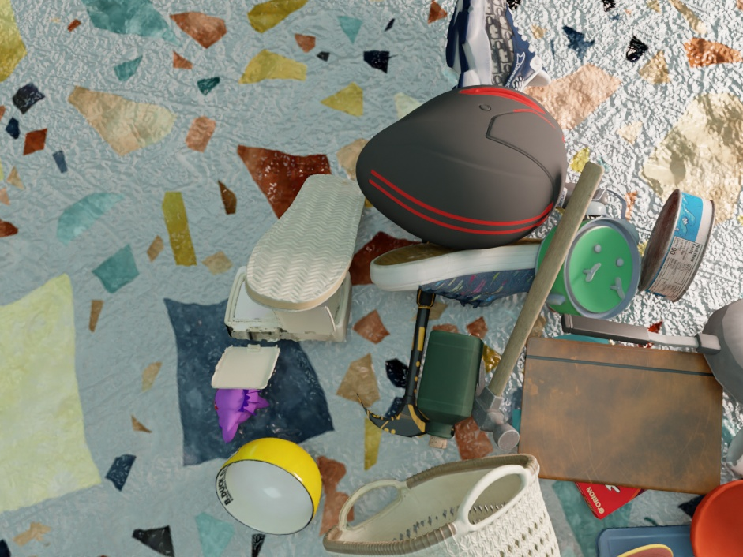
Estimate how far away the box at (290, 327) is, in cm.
84.0
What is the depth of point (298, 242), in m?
0.819
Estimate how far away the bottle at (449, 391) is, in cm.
83.8
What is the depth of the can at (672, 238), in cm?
86.9
